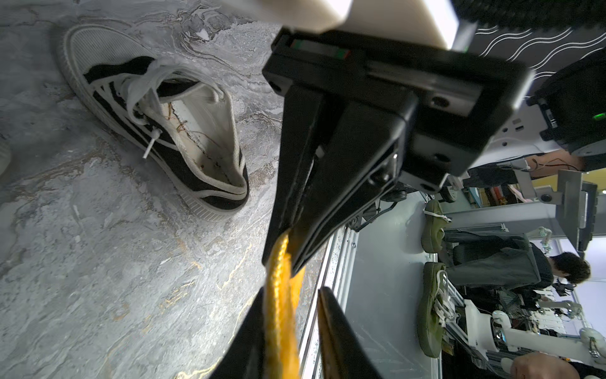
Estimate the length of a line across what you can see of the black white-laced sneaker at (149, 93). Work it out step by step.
Actual size: about 25.1 cm
Edge pixels: (81, 25), (247, 189)
Apparent size = sqrt((247 - 81)^2 + (189 - 25)^2) = 233 px
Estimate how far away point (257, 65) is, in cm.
40.9
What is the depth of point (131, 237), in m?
0.225
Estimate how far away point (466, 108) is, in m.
0.080
